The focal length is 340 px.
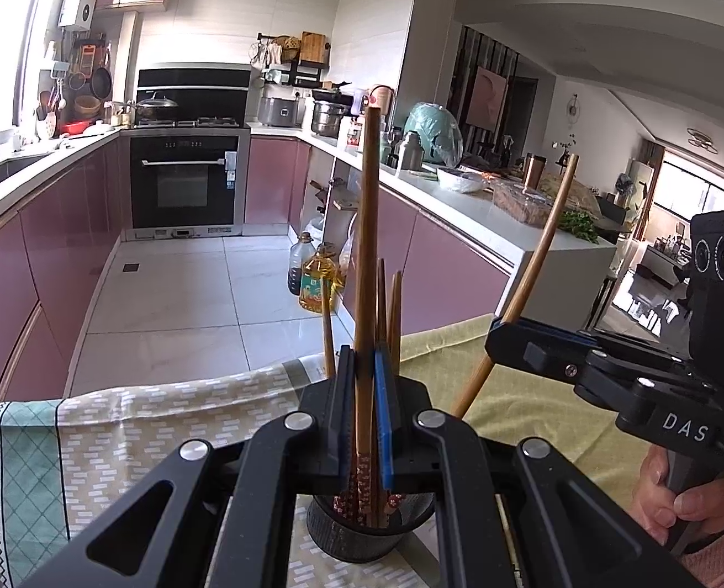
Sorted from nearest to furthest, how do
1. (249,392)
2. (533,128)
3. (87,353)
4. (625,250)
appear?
(249,392) → (87,353) → (533,128) → (625,250)

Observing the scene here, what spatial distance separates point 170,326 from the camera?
55.18 inches

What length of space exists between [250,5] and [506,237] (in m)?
2.590

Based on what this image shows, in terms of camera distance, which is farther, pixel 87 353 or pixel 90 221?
pixel 90 221

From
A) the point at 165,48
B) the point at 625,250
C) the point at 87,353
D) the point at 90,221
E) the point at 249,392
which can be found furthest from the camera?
the point at 625,250

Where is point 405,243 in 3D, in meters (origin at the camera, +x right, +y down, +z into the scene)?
(0.144, -0.167, 1.110)

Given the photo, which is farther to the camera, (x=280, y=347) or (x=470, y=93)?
(x=470, y=93)

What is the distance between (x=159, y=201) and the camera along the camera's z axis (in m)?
1.920

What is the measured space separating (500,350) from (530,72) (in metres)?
4.627

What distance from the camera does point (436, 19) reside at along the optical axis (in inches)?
53.74

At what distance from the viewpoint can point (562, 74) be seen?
3.205m

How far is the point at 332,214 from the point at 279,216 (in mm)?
784

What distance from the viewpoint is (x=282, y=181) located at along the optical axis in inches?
88.16

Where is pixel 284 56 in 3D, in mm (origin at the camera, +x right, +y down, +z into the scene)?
(-607, -1812, 2106)

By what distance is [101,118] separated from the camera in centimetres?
162.5

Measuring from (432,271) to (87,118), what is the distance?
7.966 feet

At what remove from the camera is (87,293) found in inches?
48.16

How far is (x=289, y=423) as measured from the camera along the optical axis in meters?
0.078

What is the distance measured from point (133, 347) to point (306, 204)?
133.3 cm

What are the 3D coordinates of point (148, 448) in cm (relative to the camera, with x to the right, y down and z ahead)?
(-19.9, 15.0, 25.1)

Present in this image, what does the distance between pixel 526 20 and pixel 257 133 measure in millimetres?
2619

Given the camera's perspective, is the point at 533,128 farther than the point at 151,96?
Yes

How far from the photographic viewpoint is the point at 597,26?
64.19 inches
